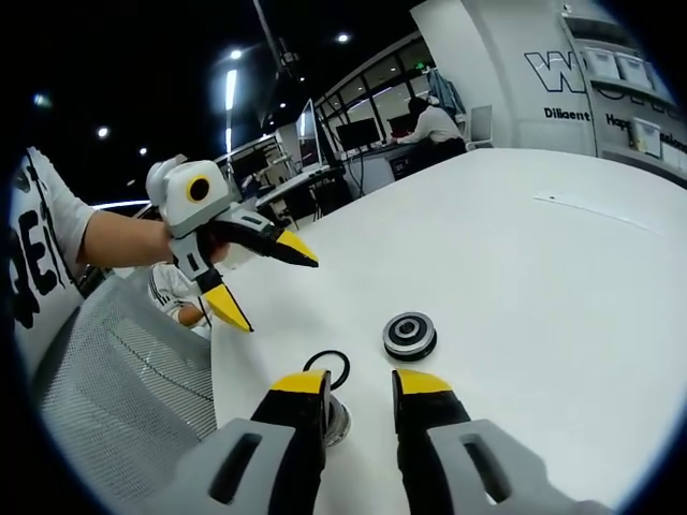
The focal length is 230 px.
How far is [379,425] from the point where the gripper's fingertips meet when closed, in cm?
4.9

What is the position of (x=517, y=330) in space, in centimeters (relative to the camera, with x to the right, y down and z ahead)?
(13.1, 5.3, 14.3)

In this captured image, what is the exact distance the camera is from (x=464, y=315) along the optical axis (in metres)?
0.181

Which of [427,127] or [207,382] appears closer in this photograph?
[207,382]

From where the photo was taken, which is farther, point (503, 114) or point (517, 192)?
point (503, 114)

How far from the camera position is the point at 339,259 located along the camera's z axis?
35.8 cm

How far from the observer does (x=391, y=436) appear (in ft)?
0.382

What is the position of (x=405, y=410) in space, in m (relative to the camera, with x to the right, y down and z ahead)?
(0.019, 0.054, 0.071)

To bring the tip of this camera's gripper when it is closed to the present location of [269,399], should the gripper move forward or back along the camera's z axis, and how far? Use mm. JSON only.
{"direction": "back", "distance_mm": 47}

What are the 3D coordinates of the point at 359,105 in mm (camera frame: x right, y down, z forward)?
(89, -2682, 3169)

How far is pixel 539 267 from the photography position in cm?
18.4

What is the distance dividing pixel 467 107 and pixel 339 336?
2.433 meters

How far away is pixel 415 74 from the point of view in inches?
86.34

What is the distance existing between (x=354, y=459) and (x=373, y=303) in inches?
6.28

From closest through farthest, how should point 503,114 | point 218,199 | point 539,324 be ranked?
point 539,324 < point 218,199 < point 503,114

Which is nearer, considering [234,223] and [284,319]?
[234,223]

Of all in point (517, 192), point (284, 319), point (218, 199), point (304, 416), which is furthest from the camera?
point (517, 192)

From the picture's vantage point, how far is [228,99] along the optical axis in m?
2.060

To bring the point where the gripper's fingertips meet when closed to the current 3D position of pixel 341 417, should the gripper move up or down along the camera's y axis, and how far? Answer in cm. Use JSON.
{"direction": "down", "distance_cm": 4.0}

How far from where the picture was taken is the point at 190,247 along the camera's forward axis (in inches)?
7.09

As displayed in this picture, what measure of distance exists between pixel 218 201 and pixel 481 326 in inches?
10.89

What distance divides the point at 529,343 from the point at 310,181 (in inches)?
27.11

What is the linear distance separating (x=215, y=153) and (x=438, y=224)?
4.903 m

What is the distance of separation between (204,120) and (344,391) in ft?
13.676

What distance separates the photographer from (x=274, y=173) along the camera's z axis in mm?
3415

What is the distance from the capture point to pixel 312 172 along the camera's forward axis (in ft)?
2.223

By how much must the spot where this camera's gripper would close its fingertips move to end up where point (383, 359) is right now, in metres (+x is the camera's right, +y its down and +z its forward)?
(0.021, 0.016, 0.049)
